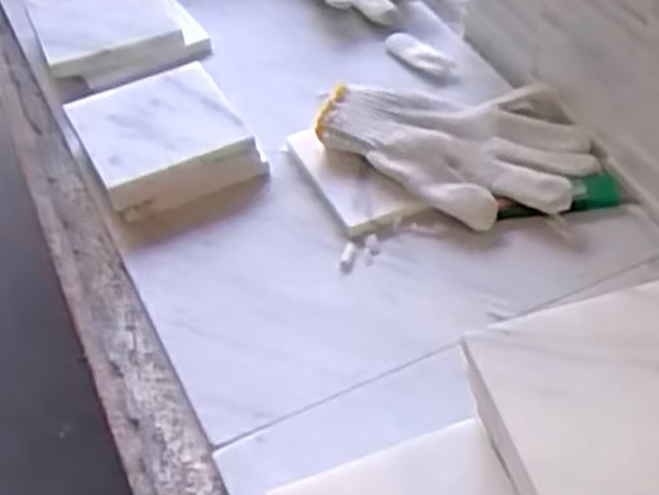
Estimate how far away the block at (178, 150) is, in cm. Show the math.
Opposite edges: (92, 166), (237, 113)
Physical span: about 10.4 cm
Apparent span = sqrt((237 - 92)^2 + (166 - 113)^2) = 154 px
Focal length: about 1000 px
Depth = focal length * physical span / apparent span = 1000 * 10.4 / 154 = 67.5 cm
